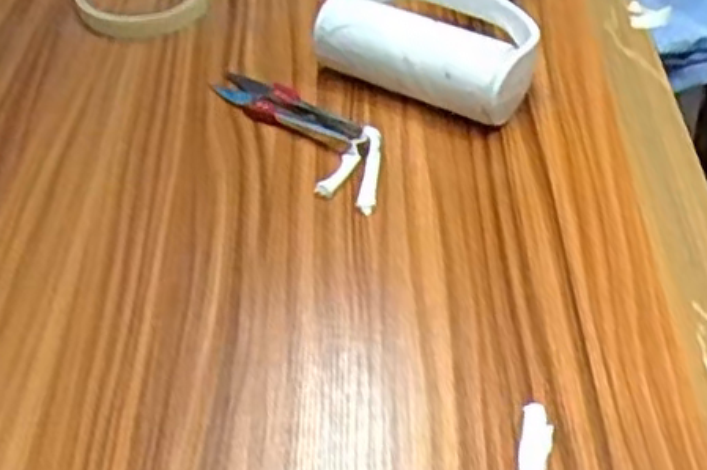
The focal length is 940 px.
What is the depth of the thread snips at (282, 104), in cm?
49.7
